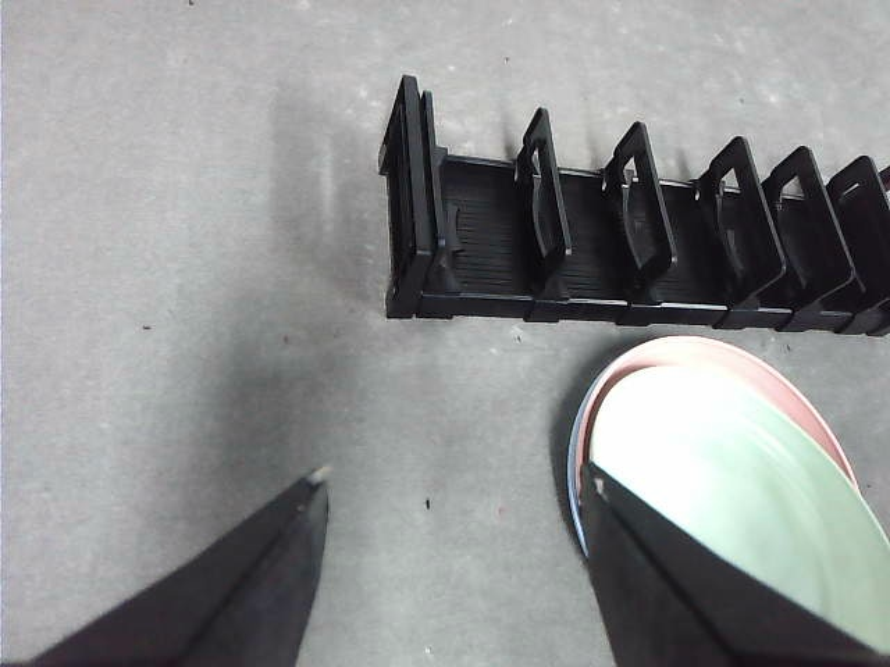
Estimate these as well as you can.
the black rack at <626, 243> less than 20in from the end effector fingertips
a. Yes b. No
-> a
